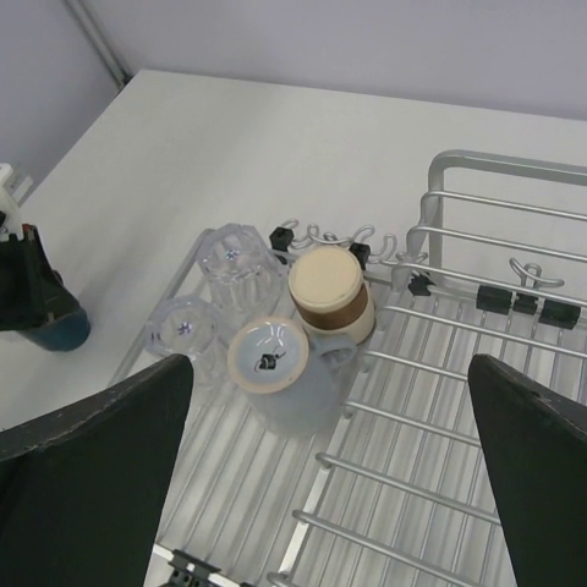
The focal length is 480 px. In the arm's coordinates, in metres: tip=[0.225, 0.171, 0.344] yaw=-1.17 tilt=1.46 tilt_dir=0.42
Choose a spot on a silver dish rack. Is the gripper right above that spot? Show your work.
Silver dish rack: pixel (380, 500)
Going straight down, the gripper lands at: (395, 525)
Offset right in the picture: about -0.012 m
Offset up in the picture: about 0.021 m
Picture right, in the arm's axes = (cos(yaw), sin(yaw)) = (cos(-1.17), sin(-1.17)) = (0.390, -0.921)
Picture up, in the arm's axes = (-sin(yaw), cos(yaw)) = (0.921, 0.390)
Move = offset right * picture right + offset up * picture up = -0.012 * (0.390, -0.921) + 0.021 * (0.921, 0.390) = (0.015, 0.019) m
New position = tip + move = (0.225, 0.171) + (0.015, 0.019) = (0.240, 0.190) m
Length of the move = sqrt(0.015^2 + 0.019^2) = 0.024 m
Lined up (within 0.02 m)? 0.024 >= 0.02, so no
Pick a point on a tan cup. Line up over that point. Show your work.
Tan cup: pixel (329, 290)
Going straight down, the gripper lands at: (395, 525)
Offset right in the picture: about -0.036 m
Offset up in the picture: about 0.165 m
Picture right, in the arm's axes = (cos(yaw), sin(yaw)) = (cos(-1.17), sin(-1.17)) = (0.390, -0.921)
Picture up, in the arm's axes = (-sin(yaw), cos(yaw)) = (0.921, 0.390)
Move = offset right * picture right + offset up * picture up = -0.036 * (0.390, -0.921) + 0.165 * (0.921, 0.390) = (0.138, 0.098) m
New position = tip + move = (0.225, 0.171) + (0.138, 0.098) = (0.363, 0.269) m
Length of the move = sqrt(0.138^2 + 0.098^2) = 0.169 m
Lined up to begin with (within 0.02 m)? 0.169 >= 0.02, so no
